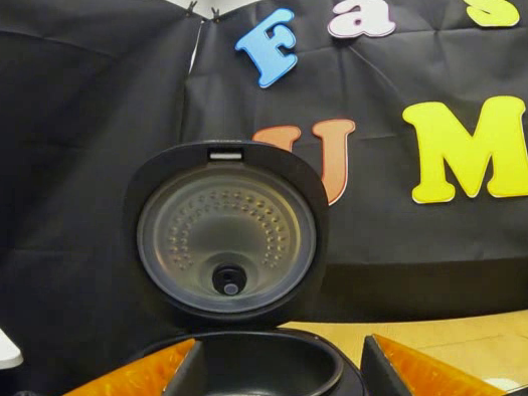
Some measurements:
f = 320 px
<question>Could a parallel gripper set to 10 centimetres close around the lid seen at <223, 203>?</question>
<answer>No.</answer>
